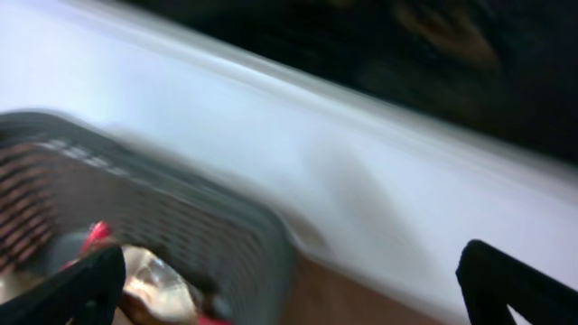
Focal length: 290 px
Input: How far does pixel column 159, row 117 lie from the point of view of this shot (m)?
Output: 0.491
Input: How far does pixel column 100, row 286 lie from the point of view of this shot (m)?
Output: 0.083
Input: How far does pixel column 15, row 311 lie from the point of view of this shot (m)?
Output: 0.059
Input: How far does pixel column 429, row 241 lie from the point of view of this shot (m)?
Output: 0.479
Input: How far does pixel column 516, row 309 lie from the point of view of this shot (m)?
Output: 0.071
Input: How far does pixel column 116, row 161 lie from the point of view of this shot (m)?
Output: 0.393
